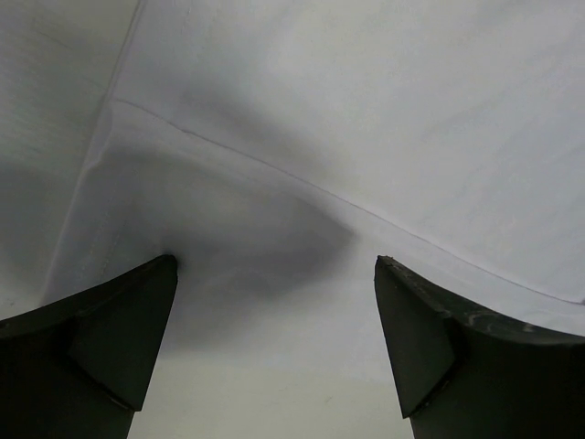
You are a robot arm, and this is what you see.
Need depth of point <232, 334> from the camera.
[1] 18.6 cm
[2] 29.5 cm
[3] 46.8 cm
[1]
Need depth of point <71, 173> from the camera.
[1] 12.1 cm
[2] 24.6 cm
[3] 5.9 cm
[1]
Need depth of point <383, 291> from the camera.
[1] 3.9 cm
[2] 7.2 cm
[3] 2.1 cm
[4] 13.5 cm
[4]
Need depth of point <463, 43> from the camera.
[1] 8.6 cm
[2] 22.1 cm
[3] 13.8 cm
[3]
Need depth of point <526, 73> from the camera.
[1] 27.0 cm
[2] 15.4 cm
[2]
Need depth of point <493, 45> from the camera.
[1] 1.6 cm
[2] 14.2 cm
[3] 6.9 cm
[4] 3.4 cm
[2]
